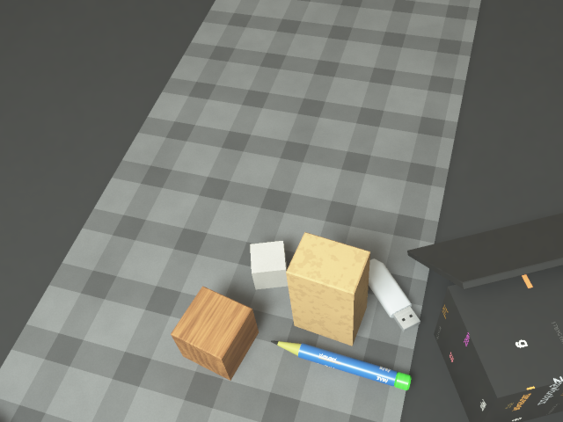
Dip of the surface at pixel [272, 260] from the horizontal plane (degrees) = 0 degrees
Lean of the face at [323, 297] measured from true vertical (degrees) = 0 degrees
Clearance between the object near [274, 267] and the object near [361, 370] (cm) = 3.9 centimeters
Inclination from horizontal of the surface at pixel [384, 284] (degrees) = 0 degrees
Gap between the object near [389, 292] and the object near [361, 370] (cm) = 2.7 centimeters
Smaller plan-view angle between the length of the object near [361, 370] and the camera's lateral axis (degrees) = 20 degrees
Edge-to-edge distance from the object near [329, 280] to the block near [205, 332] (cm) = 2.3 centimeters
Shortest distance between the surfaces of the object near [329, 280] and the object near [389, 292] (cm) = 0.9 centimeters
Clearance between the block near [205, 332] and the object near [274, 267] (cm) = 2.6 centimeters
